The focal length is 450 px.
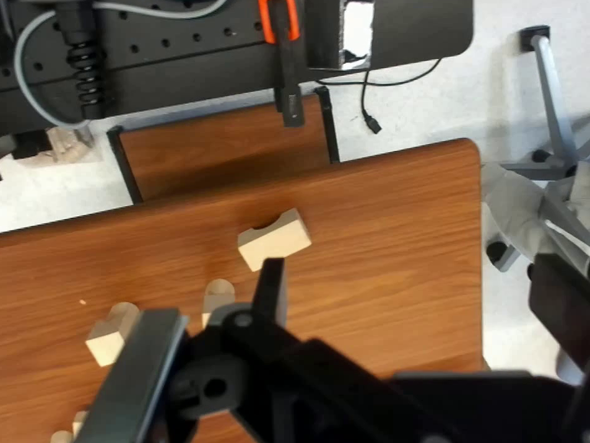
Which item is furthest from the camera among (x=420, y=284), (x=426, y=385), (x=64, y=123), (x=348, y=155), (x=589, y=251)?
(x=348, y=155)

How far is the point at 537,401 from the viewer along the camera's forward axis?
0.086 meters

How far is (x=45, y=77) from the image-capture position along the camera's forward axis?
37.4 centimetres

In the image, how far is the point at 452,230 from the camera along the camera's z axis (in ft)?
1.484

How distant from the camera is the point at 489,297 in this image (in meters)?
1.363

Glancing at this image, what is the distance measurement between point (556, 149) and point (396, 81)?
41.9cm

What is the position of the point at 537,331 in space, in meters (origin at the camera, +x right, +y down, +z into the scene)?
(0.799, 0.365, 1.436)

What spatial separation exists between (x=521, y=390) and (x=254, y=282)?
15.01 inches

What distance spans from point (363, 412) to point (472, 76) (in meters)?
1.173

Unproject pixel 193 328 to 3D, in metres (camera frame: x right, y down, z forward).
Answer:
(-0.103, 0.109, 0.475)

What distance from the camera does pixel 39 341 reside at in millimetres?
466

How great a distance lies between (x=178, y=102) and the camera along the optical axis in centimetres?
39.8

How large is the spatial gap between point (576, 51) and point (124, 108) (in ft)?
3.725

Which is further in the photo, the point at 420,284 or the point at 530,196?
the point at 530,196

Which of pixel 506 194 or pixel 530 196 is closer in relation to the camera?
pixel 530 196

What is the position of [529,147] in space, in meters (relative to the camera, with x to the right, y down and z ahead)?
(0.634, -0.200, 1.182)

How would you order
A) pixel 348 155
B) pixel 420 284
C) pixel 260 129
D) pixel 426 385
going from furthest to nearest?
pixel 348 155 > pixel 260 129 > pixel 420 284 > pixel 426 385

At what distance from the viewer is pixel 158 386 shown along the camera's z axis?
3.63 inches

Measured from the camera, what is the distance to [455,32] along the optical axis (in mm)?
393

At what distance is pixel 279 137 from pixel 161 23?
2.352 ft

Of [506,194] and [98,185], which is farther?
[98,185]

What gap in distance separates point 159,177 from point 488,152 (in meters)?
0.841

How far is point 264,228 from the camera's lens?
417 mm
